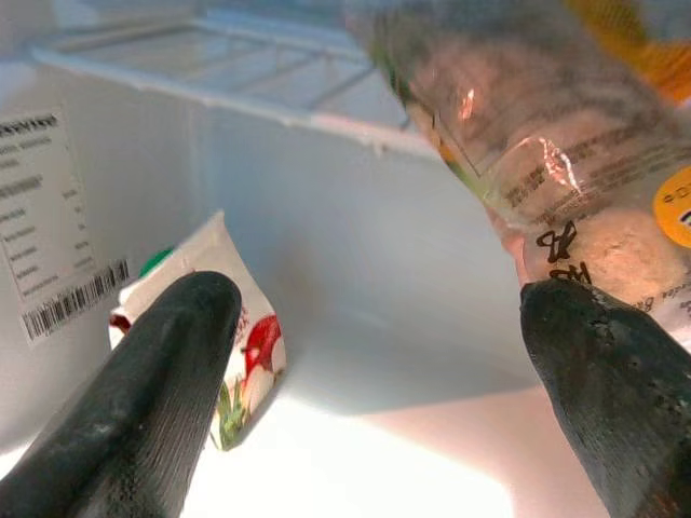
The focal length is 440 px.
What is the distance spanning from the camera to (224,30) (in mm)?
260

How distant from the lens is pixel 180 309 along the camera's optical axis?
0.247 ft

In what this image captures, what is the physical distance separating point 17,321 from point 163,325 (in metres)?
0.195

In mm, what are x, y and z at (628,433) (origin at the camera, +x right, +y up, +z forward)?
(43, -27, 65)

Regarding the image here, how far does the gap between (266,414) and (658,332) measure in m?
0.225

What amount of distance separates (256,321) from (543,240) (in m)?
0.161

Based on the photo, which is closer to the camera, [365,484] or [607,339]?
[607,339]

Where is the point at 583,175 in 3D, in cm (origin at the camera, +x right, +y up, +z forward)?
(5.7, 1.9, 10.2)

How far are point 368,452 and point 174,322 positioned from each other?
0.663ft

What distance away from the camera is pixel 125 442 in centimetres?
5.5

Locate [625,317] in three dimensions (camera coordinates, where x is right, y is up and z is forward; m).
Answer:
(0.047, -0.010, 0.072)

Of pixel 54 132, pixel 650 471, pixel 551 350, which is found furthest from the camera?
pixel 54 132

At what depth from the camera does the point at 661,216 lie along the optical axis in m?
0.097

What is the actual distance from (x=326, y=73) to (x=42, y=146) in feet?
0.485

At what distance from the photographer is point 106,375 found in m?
0.063

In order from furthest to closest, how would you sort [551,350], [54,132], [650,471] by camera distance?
1. [54,132]
2. [551,350]
3. [650,471]

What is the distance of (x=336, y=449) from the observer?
243mm

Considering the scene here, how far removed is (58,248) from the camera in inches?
8.83

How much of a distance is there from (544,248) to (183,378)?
86 mm

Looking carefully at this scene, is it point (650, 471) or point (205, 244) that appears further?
point (205, 244)

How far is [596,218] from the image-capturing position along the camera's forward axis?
0.101m

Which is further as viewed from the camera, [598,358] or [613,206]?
[613,206]

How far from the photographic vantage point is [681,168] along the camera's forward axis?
9.6cm
